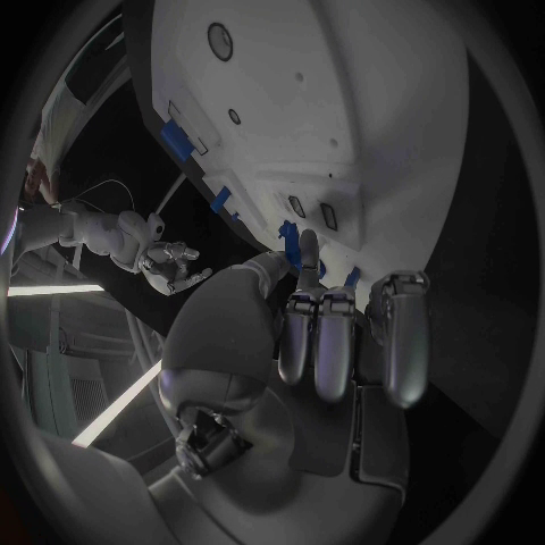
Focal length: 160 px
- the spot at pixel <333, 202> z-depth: 9.8 centimeters.
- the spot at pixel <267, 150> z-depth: 10.3 centimeters.
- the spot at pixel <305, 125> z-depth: 6.6 centimeters.
